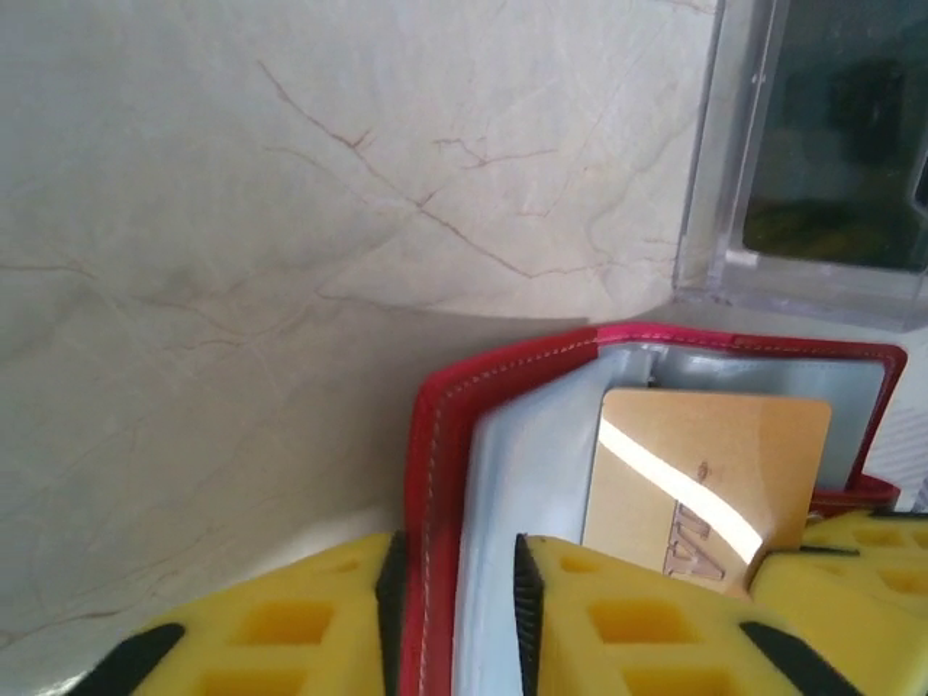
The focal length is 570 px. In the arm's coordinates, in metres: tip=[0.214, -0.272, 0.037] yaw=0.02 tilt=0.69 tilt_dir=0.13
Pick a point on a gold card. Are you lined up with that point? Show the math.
Gold card: pixel (703, 474)
Where the gripper would land if lowered straight down: (440, 548)
Offset right in the image ≈ 0.072 m
Offset up in the image ≈ -0.012 m, after correcting for the viewing angle (in raw pixels, the point is above the landing spot)
Image right, in the arm's axes = (cos(yaw), sin(yaw)) = (cos(0.02), sin(0.02)) = (1.000, 0.020)
Image up, in the arm's axes = (-sin(yaw), cos(yaw)) = (-0.020, 1.000)
Move = offset right × image right + offset up × image up = 0.072 × (1.000, 0.020) + (-0.012) × (-0.020, 1.000) = (0.072, -0.011) m
New position = tip + move = (0.214, -0.272) + (0.072, -0.011) = (0.286, -0.283) m
Length of the move = √(0.072² + (-0.011)²) = 0.073 m
Lined up (within 0.02 m)? 0.073 ≥ 0.02, so no
